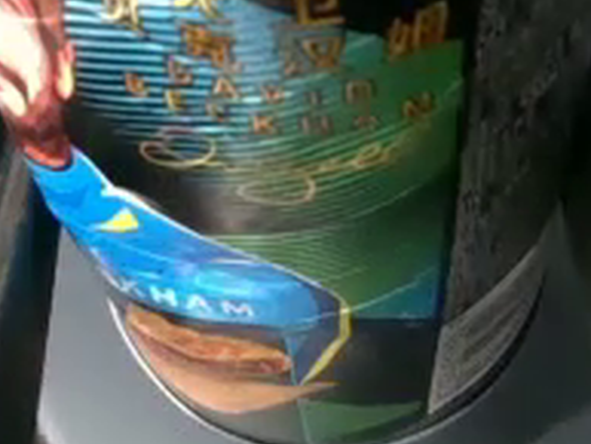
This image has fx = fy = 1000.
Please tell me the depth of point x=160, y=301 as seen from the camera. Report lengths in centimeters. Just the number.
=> 10.6
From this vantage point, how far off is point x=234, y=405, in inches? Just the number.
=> 4.9
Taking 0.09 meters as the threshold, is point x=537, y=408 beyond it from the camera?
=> yep
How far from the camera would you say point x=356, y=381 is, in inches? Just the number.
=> 4.6
